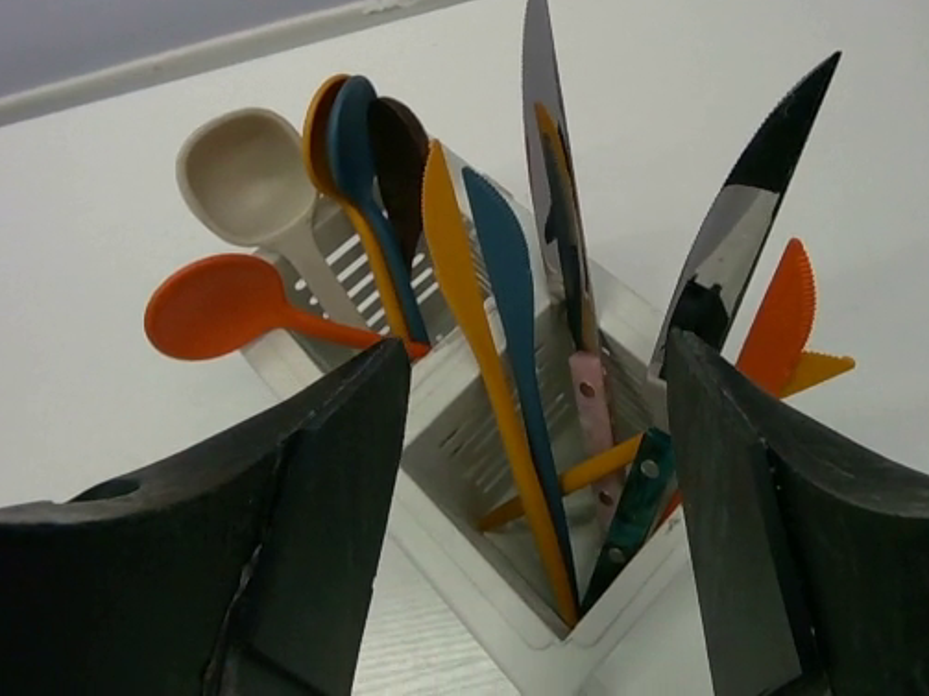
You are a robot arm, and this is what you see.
Query: Taking rightward in the camera view as positive, is the sideways position of the handle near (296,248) minus that of the gripper negative or positive?
Result: Negative
Query: Which side, right or left, should the arm veer to avoid clipping the handle?
Result: Right
